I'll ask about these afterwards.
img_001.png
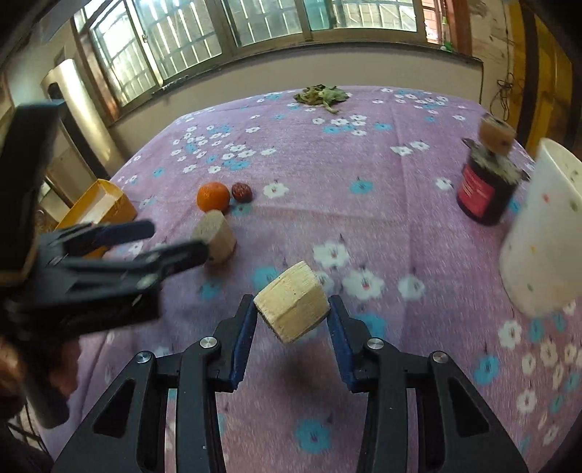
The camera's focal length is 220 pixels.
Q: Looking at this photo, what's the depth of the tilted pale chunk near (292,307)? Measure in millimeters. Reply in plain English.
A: Estimated at 100 millimeters.
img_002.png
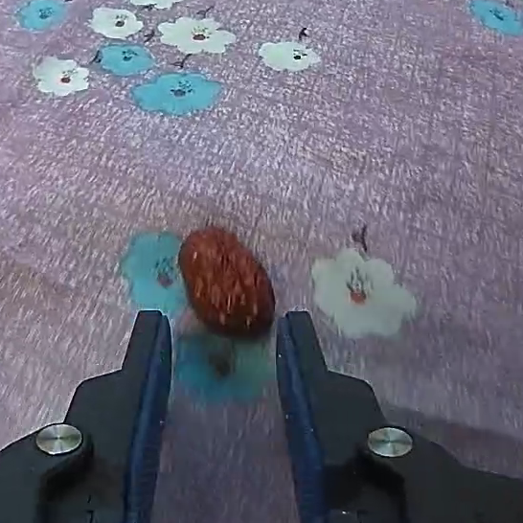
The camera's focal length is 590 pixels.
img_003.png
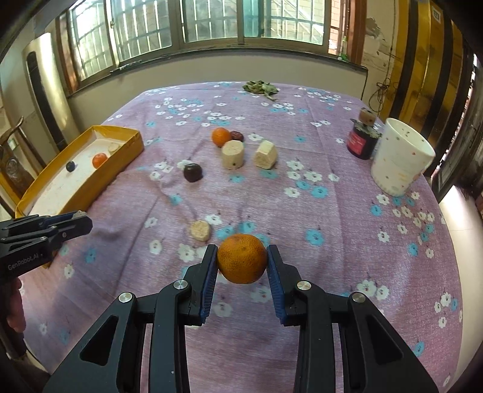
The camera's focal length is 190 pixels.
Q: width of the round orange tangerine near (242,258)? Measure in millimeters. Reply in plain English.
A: 30 millimeters, roughly.
